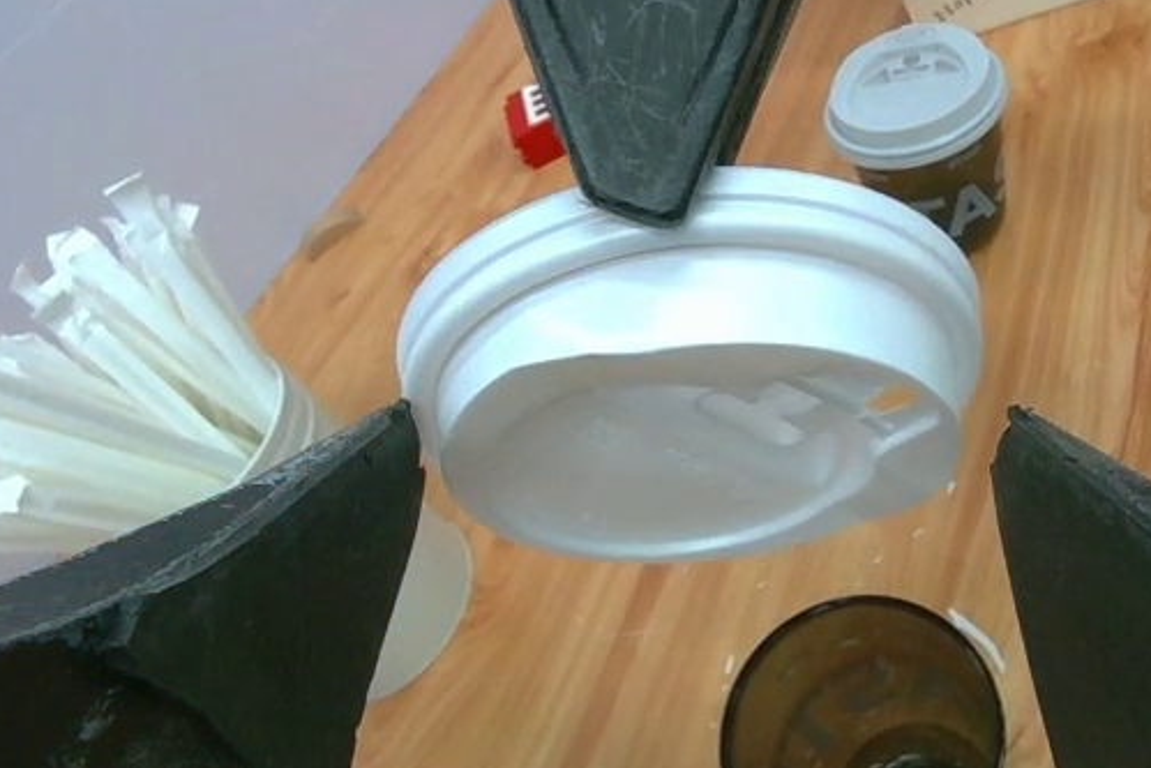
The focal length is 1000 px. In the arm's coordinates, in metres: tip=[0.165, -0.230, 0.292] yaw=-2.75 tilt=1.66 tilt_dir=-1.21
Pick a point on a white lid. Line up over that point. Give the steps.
White lid: at (647, 372)
Where the gripper would land: (707, 431)
Offset right in the image ≈ 0.002 m
Offset up in the image ≈ -0.010 m (measured parallel to the ground, though from here the point appears above the landing spot)
Image right, in the arm's axes = (cos(yaw), sin(yaw)) = (cos(-2.75), sin(-2.75)) = (-0.924, -0.382)
Image up, in the arm's axes = (-sin(yaw), cos(yaw)) = (0.382, -0.924)
Move = offset right · image right + offset up · image up = 0.002 · (-0.924, -0.382) + (-0.010) · (0.382, -0.924) = (-0.006, 0.008) m
New position = tip + move = (0.165, -0.230) + (-0.006, 0.008) = (0.159, -0.222) m
Distance to move = √((-0.006)² + 0.008²) = 0.010 m
Lined up to begin with (within 0.02 m)? 0.010 < 0.02, so yes
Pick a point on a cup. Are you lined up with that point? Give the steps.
Cup: at (919, 95)
Where the gripper would land: (707, 431)
Offset right in the image ≈ 0.034 m
Offset up in the image ≈ 0.316 m
Image right, in the arm's axes = (cos(yaw), sin(yaw)) = (cos(-2.75), sin(-2.75)) = (-0.924, -0.382)
Image up, in the arm's axes = (-sin(yaw), cos(yaw)) = (0.382, -0.924)
Move = offset right · image right + offset up · image up = 0.034 · (-0.924, -0.382) + 0.316 · (0.382, -0.924) = (0.089, -0.305) m
New position = tip + move = (0.165, -0.230) + (0.089, -0.305) = (0.254, -0.535) m
Distance to move = √(0.089² + (-0.305)²) = 0.318 m
Lined up (within 0.02 m)? 0.318 ≥ 0.02, so no
